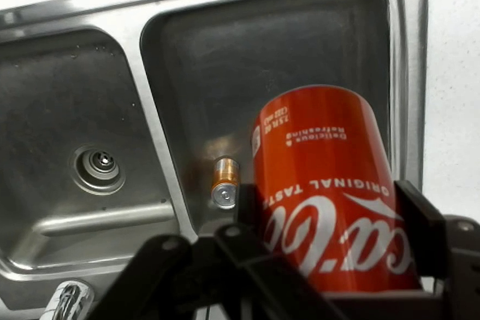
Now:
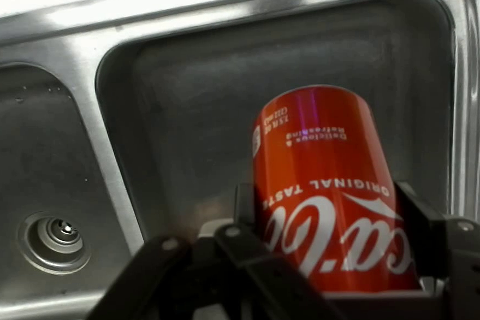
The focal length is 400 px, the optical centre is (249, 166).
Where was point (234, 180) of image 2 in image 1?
[236, 119]
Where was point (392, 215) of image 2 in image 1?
on the gripper
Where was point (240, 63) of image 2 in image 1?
[240, 28]
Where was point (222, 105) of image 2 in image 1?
[227, 60]
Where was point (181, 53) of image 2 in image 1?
[196, 20]
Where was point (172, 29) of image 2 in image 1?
[194, 4]
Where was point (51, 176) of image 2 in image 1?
[96, 116]
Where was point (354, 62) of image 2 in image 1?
[326, 28]
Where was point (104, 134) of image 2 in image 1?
[144, 79]
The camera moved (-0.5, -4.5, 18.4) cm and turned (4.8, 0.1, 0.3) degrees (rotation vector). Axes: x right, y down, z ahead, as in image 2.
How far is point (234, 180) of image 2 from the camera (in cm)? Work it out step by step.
Match in image 1: (236, 119)
Lens distortion: small
Corrected for the turn = (236, 119) rotated by (-4.8, -0.1, -0.3) degrees = (235, 153)
Parallax in y = 153 - 180 = -27 px
Pixels from centre = 153 - 166 = -13 px
Depth = (focal length * move down - pixels from centre * move ahead) / parallax = (400 * (-4.5) - (-13) * 18.4) / (-27) = (-1800 - (-239.2)) / (-27) = -1560.8 / (-27) = 57.8 cm
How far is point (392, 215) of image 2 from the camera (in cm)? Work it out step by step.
Match in image 1: it moves with the camera, so can't triangulate
Depth by eye ~ 13.7 cm
